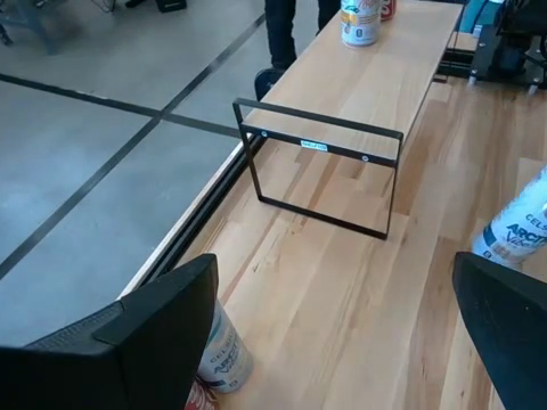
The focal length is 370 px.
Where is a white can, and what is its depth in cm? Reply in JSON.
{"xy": [352, 26], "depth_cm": 53.3}
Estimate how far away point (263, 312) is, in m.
0.452
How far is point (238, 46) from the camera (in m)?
2.743
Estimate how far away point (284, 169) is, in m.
0.608
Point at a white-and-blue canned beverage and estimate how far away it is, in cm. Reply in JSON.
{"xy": [545, 210], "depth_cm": 34.9}
